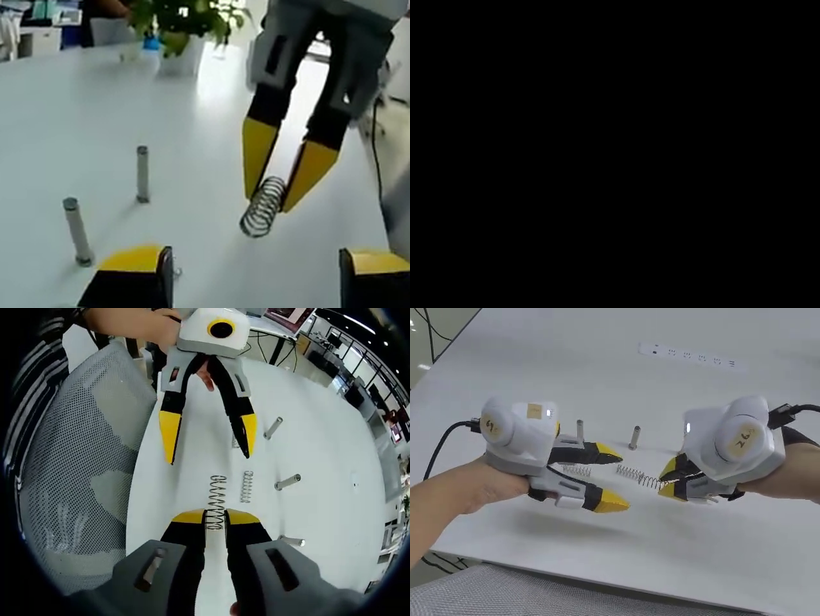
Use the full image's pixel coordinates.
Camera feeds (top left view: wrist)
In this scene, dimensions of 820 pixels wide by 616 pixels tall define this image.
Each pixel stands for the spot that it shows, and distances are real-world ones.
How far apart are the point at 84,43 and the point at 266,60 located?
1445 mm

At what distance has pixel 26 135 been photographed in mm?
390

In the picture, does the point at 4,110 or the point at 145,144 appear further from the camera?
the point at 4,110

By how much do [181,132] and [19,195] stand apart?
275mm

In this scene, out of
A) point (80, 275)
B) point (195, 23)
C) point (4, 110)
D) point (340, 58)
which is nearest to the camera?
point (340, 58)

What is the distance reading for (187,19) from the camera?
2.368 ft

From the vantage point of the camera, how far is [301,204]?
12.23 inches

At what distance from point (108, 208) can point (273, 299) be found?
0.581 ft

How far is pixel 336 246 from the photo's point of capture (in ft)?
0.81

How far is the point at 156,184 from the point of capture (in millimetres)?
324

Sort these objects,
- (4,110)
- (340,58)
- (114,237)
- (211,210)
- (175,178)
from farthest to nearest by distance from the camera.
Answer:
(4,110), (175,178), (211,210), (114,237), (340,58)

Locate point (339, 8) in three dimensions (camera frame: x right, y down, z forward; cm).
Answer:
(7.5, -8.2, 13.3)

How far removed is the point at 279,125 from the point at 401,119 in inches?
165.37

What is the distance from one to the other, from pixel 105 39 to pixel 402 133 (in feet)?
10.57

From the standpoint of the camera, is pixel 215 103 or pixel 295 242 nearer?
pixel 295 242

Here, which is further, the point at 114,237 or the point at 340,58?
the point at 114,237

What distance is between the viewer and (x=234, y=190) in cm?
33.0

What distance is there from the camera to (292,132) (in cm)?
51.6

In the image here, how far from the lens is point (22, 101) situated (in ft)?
1.72

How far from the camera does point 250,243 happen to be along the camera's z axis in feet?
0.82

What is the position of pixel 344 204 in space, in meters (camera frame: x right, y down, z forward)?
(0.168, 0.066, 0.313)

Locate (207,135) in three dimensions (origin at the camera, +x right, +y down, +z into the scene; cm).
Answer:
(0.5, -3.1, 46.7)

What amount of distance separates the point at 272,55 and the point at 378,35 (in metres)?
0.07
